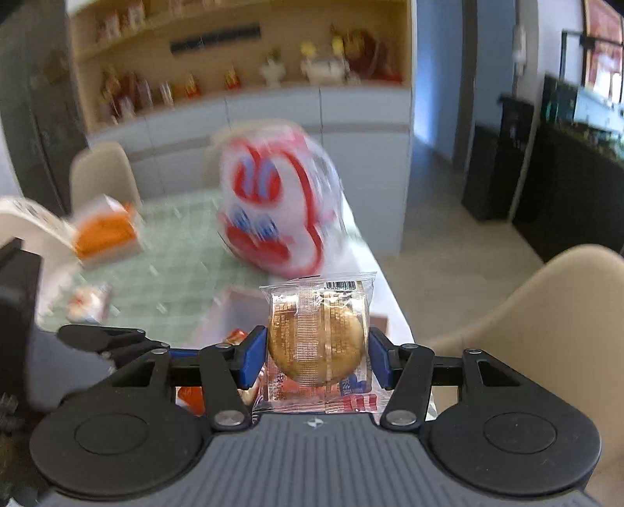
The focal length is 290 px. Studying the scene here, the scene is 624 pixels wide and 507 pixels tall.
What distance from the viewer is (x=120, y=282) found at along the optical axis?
0.459 m

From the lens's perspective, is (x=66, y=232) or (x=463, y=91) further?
(x=463, y=91)

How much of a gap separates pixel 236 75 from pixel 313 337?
1540 mm

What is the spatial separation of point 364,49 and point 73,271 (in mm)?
1539

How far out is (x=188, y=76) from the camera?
1.215m

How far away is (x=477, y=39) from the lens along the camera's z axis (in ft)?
6.012

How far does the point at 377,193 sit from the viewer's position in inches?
56.83

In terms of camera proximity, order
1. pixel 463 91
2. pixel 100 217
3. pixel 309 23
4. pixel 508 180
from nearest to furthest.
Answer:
pixel 100 217 < pixel 309 23 < pixel 508 180 < pixel 463 91

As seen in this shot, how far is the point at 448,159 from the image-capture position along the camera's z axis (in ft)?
9.219

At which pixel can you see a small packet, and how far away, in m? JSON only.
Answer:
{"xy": [88, 302], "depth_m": 0.393}

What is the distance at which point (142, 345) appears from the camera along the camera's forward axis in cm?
18.7

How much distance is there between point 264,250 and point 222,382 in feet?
1.196

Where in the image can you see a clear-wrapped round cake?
[318,343]

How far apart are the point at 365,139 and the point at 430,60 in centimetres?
199.9

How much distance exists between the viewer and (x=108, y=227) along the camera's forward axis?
496mm

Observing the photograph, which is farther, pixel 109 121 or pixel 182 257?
pixel 109 121

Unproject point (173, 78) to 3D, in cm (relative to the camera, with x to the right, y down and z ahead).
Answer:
(-77.1, -100.5, 120.9)

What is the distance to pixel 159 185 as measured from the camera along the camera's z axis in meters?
1.327

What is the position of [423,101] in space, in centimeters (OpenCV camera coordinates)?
(122.4, -183.2, 276.7)
